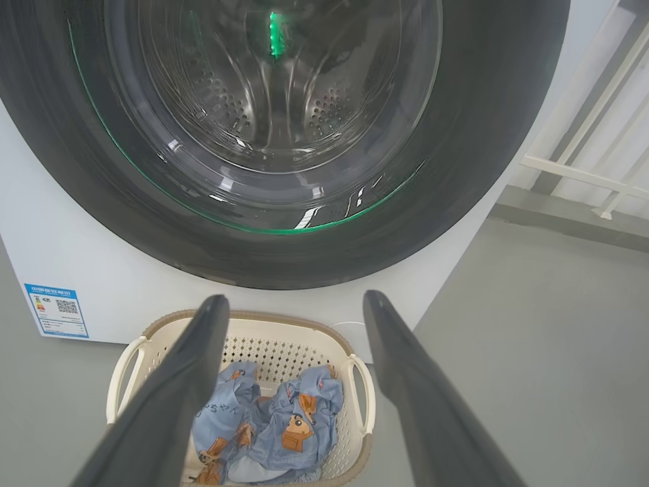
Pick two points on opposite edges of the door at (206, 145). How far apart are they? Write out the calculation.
Actual size ≈ 46.1 cm
Opposite edges: (28, 145), (520, 145)
Apparent size = 520 − 28 = 492 px
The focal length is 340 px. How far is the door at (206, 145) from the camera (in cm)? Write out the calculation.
Distance = focal length × actual size / apparent size = 340 × 46.1 / 492 = 31.9 cm
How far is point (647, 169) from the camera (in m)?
1.228
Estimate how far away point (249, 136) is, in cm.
39.1
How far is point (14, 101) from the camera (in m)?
0.285
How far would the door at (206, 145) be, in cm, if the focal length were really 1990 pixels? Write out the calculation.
Distance = focal length × actual size / apparent size = 1990 × 46.1 / 492 = 186.5 cm
